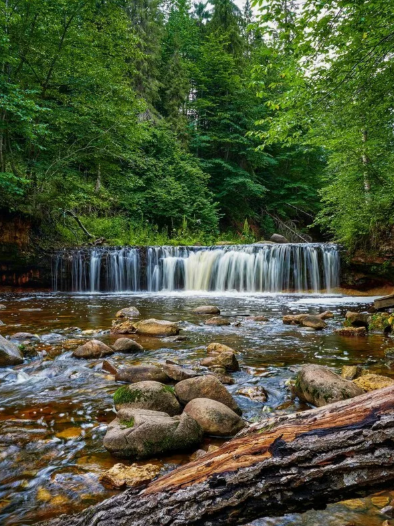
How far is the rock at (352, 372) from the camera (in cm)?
441.8
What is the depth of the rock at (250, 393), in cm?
409.0
